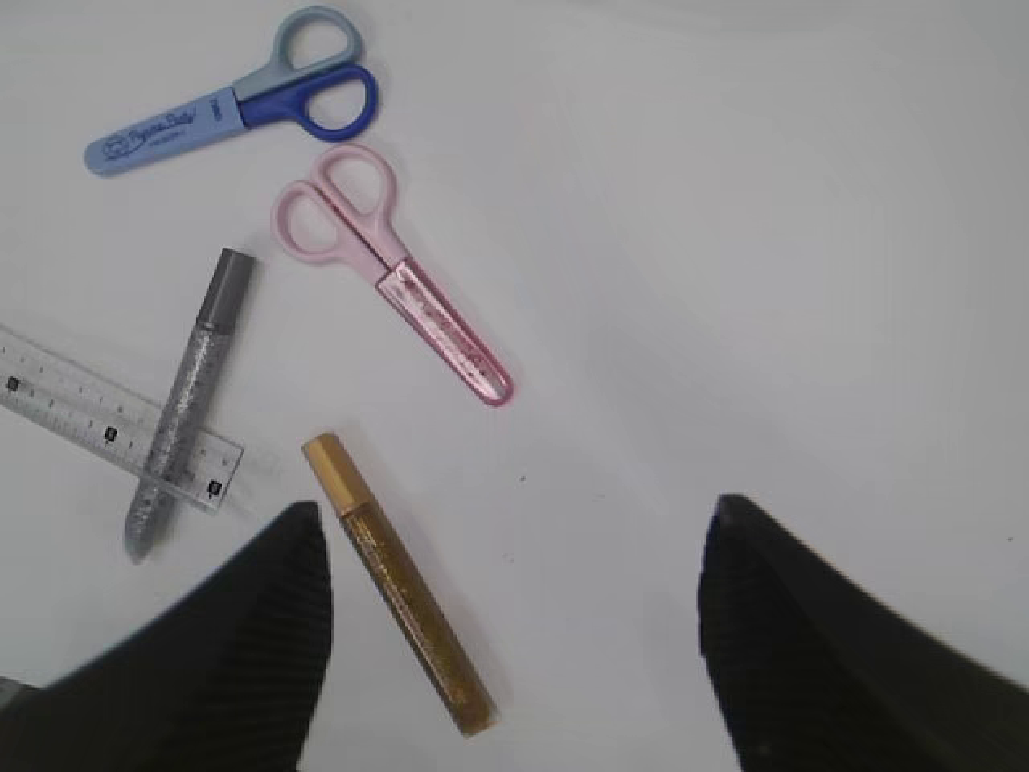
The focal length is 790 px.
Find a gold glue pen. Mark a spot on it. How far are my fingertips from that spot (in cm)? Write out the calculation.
Where the fingertips would meet: pixel (510, 520), depth ≈ 12.1 cm
Gold glue pen: pixel (388, 562), depth ≈ 30.5 cm
Forward = object depth - fingertip depth = 30.5 - 12.1 = 18.4 cm
Right of the fingertips ≈ -4.9 cm
Down from the fingertips ≈ 5.4 cm
Total distance = √(forward² + right² + down²) = √(18.4² + (-4.9)² + 5.4²) = 19.8 cm
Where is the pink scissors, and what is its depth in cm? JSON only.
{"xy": [370, 248], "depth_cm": 31.6}
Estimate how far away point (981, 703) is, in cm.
6.9
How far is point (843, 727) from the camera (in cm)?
7.6
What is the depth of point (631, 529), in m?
0.31
